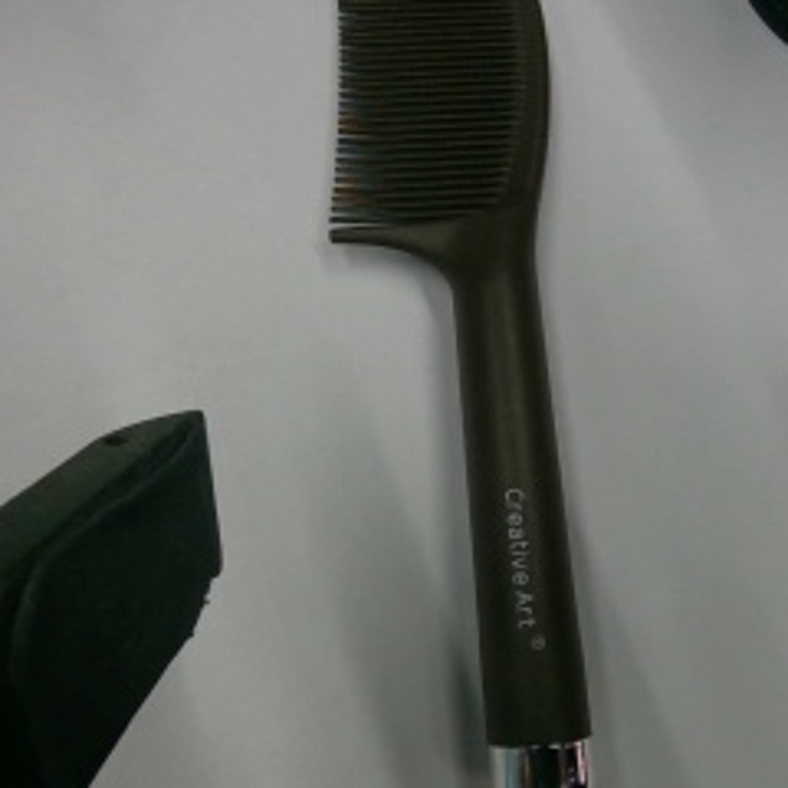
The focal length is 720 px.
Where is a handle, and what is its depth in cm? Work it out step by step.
Pixel: (530, 622)
Endpoints: (490, 269), (540, 742)
Apparent size = √((540 − 490)² + (742 − 269)²) = 476 px
Actual size ≈ 9.1 cm
Depth = focal length × actual size / apparent size = 720 × 9.1 / 476 = 13.8 cm
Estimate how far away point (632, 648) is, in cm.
14.7
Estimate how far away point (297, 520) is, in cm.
14.6
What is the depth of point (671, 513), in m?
0.16
